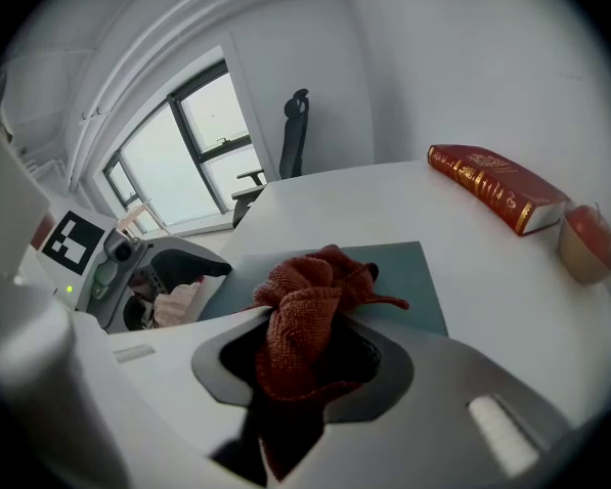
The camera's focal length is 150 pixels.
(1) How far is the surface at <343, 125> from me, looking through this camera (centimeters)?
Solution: ~107.0 centimeters
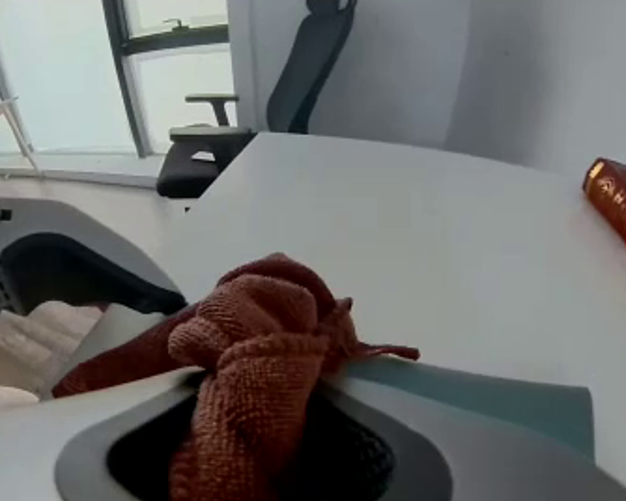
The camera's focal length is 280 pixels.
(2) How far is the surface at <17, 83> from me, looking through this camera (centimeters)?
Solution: ~148.9 centimeters
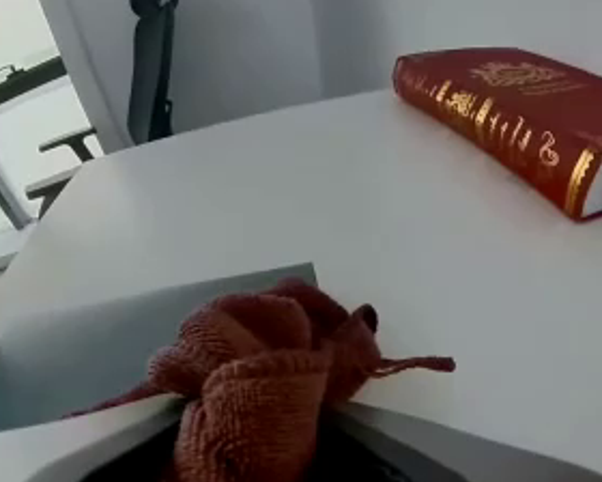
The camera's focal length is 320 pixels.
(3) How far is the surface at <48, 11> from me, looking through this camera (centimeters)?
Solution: ~91.6 centimeters
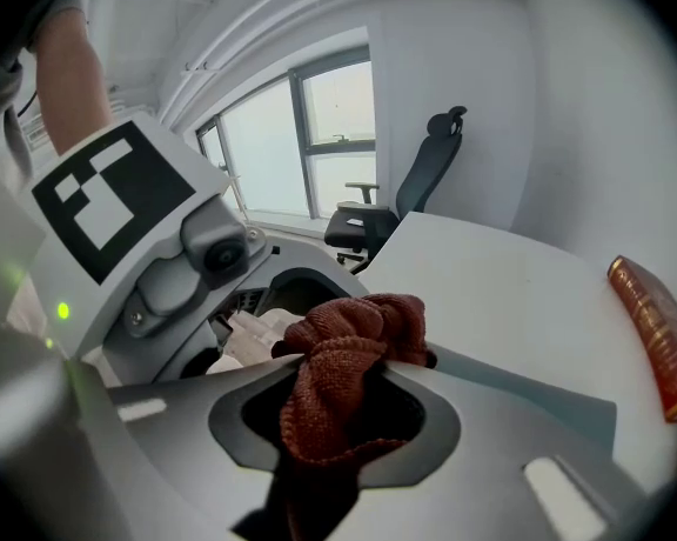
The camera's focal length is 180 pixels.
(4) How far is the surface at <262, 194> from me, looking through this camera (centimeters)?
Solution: ~256.1 centimeters
